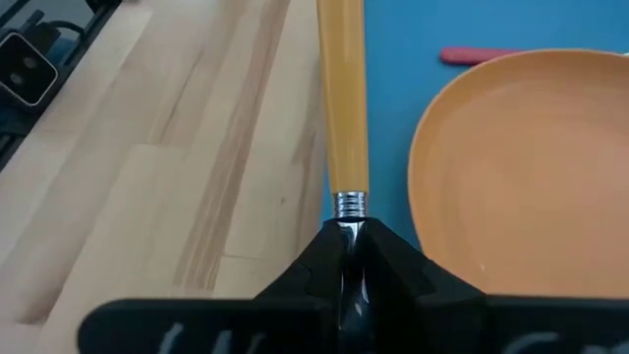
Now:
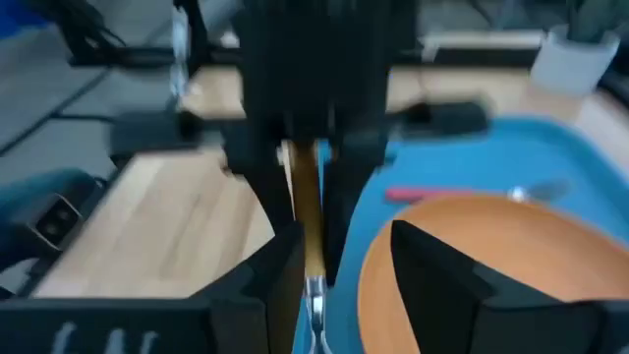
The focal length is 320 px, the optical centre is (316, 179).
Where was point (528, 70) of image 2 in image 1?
out of view
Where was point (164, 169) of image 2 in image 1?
[156, 19]
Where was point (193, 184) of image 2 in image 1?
[193, 36]
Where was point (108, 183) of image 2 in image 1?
[86, 32]
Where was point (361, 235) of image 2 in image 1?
[408, 100]
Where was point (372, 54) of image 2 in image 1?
moved
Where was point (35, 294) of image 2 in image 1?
[15, 155]
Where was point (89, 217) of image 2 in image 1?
[69, 73]
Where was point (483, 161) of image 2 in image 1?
[576, 14]
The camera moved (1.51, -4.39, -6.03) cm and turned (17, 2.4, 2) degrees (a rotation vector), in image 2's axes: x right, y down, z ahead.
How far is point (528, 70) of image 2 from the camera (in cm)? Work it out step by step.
In image 1: out of view, so can't triangulate
Estimated depth ≈ 56.3 cm
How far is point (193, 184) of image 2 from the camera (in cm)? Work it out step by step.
In image 1: (193, 36)
Lens distortion: small
With the camera's turn undone = (193, 36) rotated by (-17, -2.4, -2) degrees = (185, 142)
Parallax in y = 142 − 184 = -42 px
Pixels from centre = 142 − 179 = -37 px
Depth = (focal length × move down − pixels from centre × move ahead) / parallax = (320 × (-4.39) − (-37) × (-6.03)) / (-42) = (-1404.8 − 223.11) / (-42) = -1627.91 / (-42) = 38.8 cm
